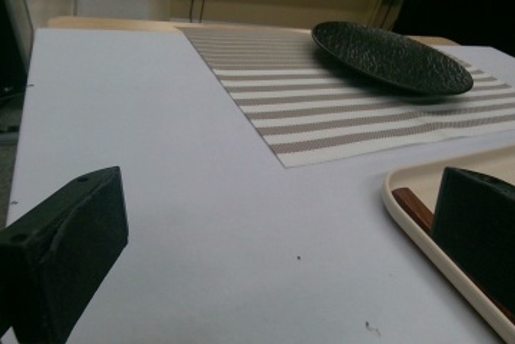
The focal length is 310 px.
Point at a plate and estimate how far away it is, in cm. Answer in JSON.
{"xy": [391, 46], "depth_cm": 45.2}
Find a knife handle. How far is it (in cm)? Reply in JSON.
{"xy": [412, 205], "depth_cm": 19.8}
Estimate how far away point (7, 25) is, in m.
1.04
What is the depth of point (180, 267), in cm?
15.5
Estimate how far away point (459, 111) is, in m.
0.36
